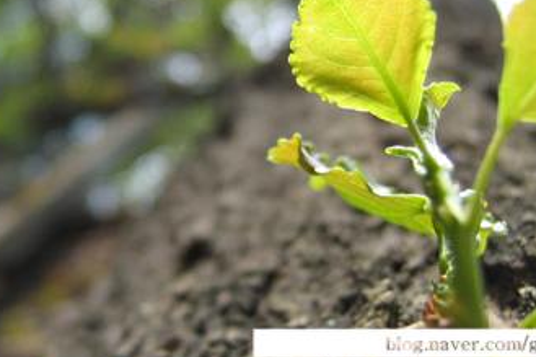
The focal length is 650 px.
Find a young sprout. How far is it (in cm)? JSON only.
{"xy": [390, 87], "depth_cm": 8.0}
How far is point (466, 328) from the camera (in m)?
0.072
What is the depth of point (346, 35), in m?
0.081
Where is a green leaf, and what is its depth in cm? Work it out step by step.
Location: (357, 188)
Opposite edges: (274, 147), (434, 227)
Size in pixels = sqrt((434 - 274)^2 + (227 - 147)^2) = 179 px
Real size ≈ 2.3 cm
Distance = focal length * real size / size in pixels = 650 * 2.3 / 179 = 8.4 cm
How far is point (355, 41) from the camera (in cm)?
8.1
